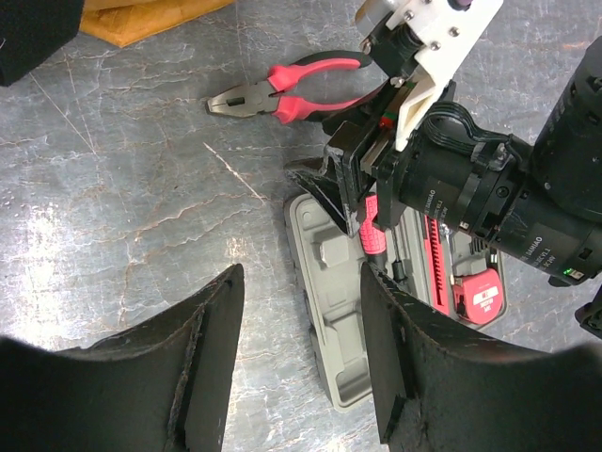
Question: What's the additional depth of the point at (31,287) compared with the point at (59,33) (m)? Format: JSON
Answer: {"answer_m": 0.076}

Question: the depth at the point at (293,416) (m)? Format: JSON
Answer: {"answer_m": 0.337}

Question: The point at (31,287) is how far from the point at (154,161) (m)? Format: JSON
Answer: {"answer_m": 0.115}

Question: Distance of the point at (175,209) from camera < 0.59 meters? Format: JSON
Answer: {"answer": true}

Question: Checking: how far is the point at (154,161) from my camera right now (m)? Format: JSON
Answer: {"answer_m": 0.268}

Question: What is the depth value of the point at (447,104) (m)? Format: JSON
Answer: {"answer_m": 0.197}

